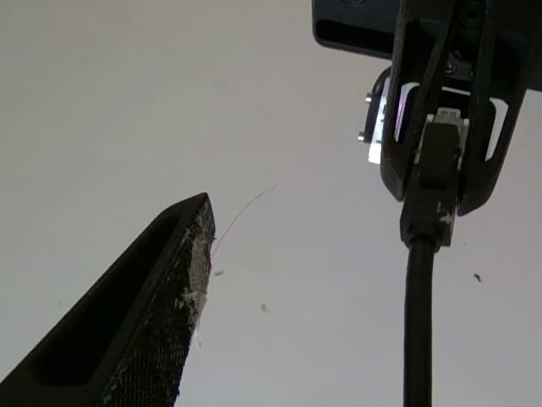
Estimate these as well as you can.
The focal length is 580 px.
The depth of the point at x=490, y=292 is 528 mm.
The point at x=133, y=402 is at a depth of 79 mm.
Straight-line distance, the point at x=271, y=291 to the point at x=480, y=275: 202 mm.
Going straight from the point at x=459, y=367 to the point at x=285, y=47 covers 348 mm.
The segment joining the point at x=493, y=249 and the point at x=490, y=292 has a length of 45 mm.
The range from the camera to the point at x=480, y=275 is 533 mm.
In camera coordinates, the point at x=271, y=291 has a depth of 496 mm.
